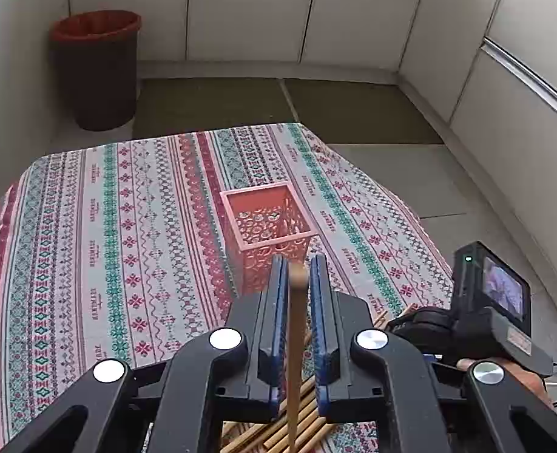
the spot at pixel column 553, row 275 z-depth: 76 cm
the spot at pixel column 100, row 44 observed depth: 79 cm
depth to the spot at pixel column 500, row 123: 86 cm
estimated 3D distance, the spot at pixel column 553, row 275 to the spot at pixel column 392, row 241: 60 cm
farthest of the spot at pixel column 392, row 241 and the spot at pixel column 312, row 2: The spot at pixel column 312, row 2
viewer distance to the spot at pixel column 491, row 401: 6 cm
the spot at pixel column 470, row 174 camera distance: 106 cm
